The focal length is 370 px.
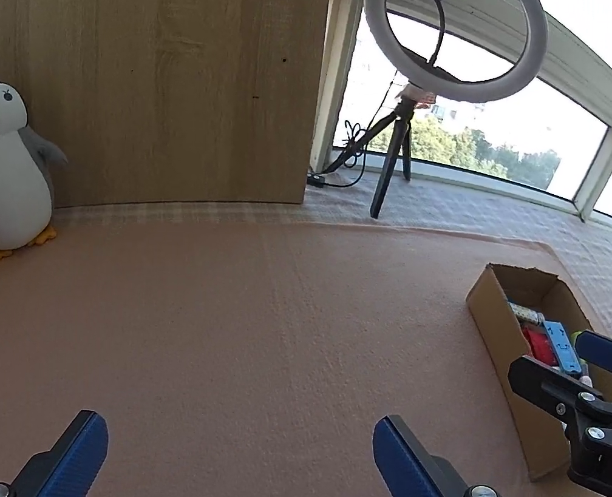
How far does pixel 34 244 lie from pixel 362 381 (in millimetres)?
422

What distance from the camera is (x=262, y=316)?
0.375 meters

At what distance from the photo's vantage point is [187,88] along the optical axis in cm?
43.6

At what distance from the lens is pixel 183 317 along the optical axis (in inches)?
13.87

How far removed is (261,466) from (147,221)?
34.2cm

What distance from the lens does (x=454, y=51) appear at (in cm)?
57.2

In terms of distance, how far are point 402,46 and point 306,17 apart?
0.502ft

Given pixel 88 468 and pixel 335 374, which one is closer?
pixel 88 468

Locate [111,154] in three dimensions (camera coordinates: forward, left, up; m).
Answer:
(0.443, 0.253, 0.136)

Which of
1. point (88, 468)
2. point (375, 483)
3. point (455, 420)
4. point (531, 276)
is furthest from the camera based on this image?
point (531, 276)

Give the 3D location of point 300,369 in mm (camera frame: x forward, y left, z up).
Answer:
(335, 4, -112)

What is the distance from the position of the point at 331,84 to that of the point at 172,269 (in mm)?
382

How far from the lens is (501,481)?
0.915 feet

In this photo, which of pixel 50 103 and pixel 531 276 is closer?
pixel 50 103

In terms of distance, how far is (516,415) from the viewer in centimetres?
33.6

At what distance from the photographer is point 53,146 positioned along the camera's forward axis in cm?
36.9

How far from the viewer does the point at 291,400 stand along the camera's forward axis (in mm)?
308

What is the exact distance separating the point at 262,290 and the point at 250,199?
180mm

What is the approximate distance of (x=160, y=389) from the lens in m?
0.285

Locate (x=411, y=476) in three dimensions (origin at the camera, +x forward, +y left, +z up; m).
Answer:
(0.082, -0.030, -0.057)

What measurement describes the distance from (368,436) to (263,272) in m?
0.216

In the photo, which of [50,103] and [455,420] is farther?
[50,103]

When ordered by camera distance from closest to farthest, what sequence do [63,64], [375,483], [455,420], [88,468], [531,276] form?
[88,468], [375,483], [455,420], [63,64], [531,276]
